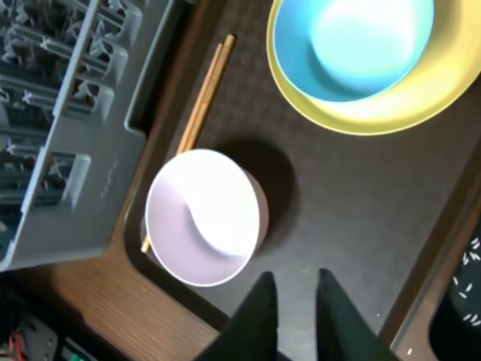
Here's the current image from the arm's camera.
claw alignment to the smooth round pale yellow plate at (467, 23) (cm) = right 13.5, up 7.7
the brown serving tray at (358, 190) L/R of the jaws = right
